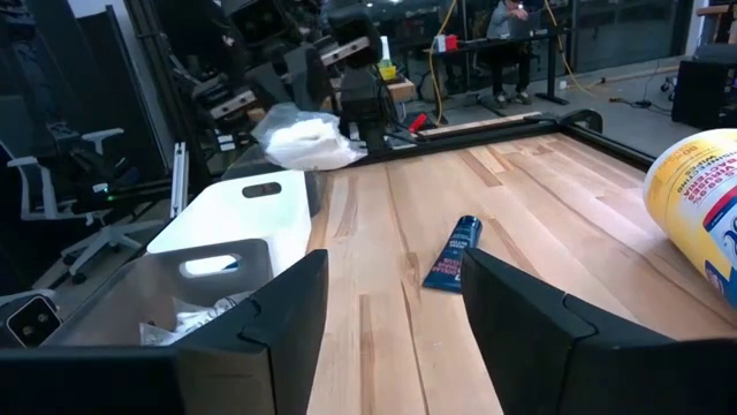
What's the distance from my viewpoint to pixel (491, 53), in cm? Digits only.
390.4

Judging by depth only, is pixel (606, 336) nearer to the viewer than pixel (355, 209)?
Yes

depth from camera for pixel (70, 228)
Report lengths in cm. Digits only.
290.6

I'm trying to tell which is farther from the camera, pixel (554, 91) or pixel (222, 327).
pixel (554, 91)

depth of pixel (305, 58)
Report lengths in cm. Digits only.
33.3

